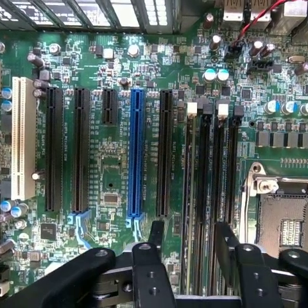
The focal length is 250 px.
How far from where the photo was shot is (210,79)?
0.174 metres

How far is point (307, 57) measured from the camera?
17.5 cm

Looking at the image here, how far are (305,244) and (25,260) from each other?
0.213 metres

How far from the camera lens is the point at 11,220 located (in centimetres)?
19.9

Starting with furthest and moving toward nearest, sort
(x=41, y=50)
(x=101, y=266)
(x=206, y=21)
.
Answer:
(x=41, y=50) → (x=206, y=21) → (x=101, y=266)

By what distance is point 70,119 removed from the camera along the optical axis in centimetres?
19.2

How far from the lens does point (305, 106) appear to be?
0.169m

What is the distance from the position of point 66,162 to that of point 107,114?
0.049m

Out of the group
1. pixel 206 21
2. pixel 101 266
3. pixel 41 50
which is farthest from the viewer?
pixel 41 50

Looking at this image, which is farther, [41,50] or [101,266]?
[41,50]

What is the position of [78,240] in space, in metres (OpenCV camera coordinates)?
(-0.052, 0.061, 0.178)

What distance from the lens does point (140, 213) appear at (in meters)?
0.184

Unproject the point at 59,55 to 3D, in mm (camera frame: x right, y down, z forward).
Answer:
(-69, -73, 192)

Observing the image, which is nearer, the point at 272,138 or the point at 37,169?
the point at 272,138

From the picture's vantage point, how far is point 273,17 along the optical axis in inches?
6.43

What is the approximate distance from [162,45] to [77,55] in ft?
0.208

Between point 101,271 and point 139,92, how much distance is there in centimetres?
12.0

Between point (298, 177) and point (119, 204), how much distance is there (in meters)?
0.135

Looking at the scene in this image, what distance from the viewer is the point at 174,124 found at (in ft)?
0.608

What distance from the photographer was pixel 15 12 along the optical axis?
0.169 meters

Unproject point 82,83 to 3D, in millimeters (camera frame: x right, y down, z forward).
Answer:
(-53, -52, 191)

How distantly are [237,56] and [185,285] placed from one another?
170 millimetres

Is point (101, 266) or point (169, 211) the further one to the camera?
point (169, 211)
